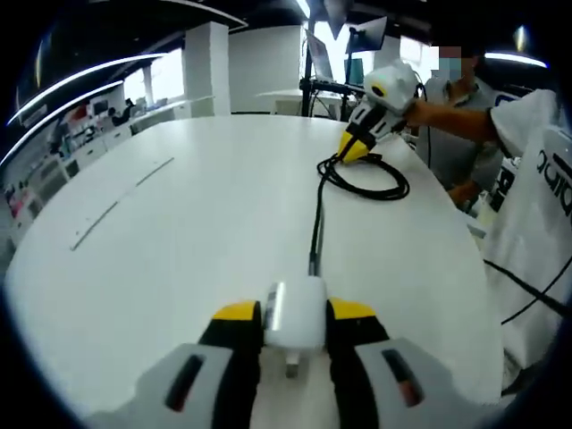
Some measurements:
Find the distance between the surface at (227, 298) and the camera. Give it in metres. About 0.131 meters.
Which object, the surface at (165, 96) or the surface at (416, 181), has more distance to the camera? The surface at (165, 96).
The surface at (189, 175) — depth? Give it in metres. About 0.281 meters.
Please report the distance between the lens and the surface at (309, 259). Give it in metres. About 0.158 meters.
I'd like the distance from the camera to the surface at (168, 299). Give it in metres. About 0.122 meters.
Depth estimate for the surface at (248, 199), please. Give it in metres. About 0.229 meters.
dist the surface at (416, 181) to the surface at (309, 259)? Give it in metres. About 0.270 meters.
